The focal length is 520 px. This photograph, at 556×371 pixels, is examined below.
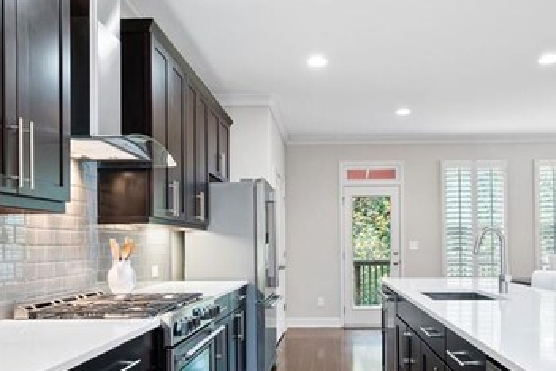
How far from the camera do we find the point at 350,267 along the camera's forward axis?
7.47m

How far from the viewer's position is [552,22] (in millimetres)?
3856

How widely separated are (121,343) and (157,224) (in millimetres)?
1542

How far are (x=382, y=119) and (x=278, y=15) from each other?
3.25 meters

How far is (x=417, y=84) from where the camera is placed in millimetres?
5322

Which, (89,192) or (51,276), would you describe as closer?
(51,276)

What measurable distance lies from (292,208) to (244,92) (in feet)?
8.13

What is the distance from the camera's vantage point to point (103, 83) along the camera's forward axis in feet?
8.29

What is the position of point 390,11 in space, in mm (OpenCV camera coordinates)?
(786, -1187, 3710)

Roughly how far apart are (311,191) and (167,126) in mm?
4463

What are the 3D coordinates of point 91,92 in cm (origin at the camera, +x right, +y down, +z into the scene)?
(-82, -40, 241)

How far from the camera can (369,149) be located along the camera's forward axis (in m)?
7.74

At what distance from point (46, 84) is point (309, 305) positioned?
6035 millimetres

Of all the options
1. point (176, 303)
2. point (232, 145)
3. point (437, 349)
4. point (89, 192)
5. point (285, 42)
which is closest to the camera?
point (437, 349)

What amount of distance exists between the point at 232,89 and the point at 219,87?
5.1 inches

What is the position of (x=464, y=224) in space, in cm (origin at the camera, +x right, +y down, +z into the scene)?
(275, 58, 748)

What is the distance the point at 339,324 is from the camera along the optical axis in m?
7.36

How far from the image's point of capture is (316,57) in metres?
4.60

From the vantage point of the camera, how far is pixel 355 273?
748 centimetres

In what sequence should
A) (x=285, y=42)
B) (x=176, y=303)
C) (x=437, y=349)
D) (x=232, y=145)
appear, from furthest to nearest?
(x=232, y=145) → (x=285, y=42) → (x=176, y=303) → (x=437, y=349)

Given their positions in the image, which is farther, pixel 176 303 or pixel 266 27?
pixel 266 27

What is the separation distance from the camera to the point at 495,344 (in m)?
1.45

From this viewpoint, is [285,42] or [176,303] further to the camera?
[285,42]
